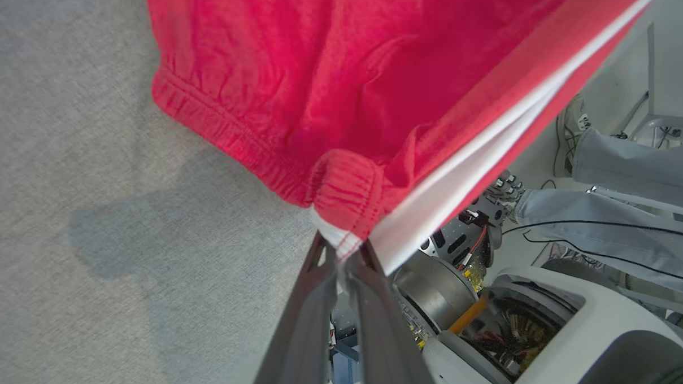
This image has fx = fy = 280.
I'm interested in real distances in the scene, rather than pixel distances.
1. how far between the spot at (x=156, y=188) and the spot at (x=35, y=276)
about 3.0 inches
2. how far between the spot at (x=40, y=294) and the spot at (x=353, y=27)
about 8.9 inches
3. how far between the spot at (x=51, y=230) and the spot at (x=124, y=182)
about 1.7 inches
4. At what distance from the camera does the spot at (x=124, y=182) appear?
about 5.7 inches
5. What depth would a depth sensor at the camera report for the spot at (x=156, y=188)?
about 6.0 inches
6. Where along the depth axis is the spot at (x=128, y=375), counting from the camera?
about 7.3 inches
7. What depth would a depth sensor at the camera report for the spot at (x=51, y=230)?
about 5.4 inches
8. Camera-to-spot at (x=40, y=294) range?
about 5.7 inches
